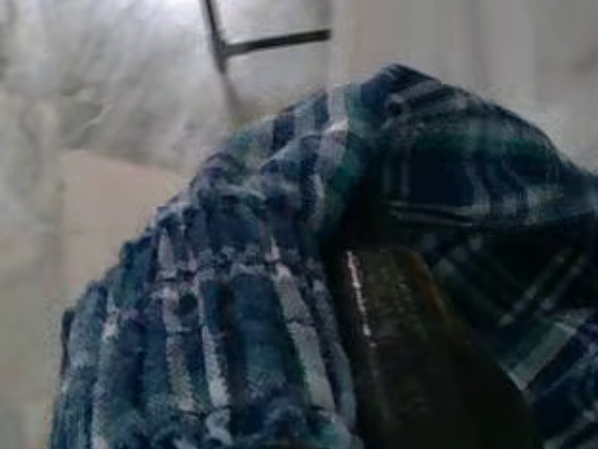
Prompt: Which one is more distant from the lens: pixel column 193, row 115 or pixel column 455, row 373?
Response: pixel column 193, row 115

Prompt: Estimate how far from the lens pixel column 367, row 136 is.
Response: 9.8 cm

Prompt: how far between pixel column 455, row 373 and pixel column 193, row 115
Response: 113.1 cm

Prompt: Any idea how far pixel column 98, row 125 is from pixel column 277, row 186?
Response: 115.5 cm

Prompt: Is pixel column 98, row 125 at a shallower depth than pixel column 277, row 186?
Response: no

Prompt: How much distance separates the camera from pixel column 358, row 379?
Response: 6.4 cm

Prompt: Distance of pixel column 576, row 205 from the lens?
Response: 11.2 cm

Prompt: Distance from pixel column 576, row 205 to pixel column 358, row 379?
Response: 6.0 cm

